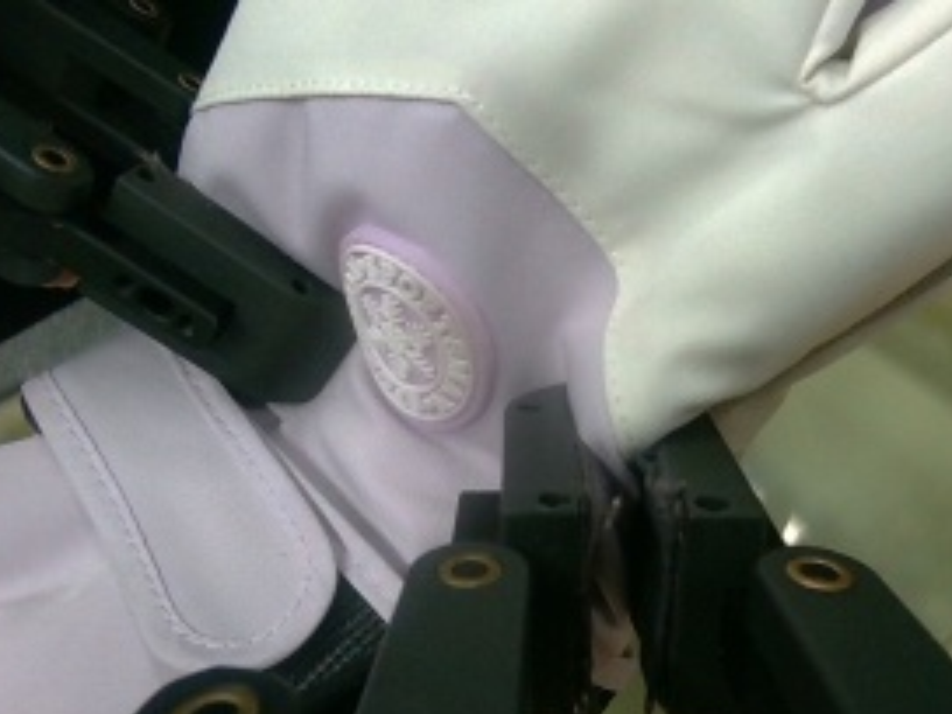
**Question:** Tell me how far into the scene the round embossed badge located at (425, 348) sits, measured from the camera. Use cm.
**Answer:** 10.3 cm

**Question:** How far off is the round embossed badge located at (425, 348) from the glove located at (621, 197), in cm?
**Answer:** 3.3 cm

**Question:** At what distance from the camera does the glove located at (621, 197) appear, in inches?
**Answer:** 3.5 in

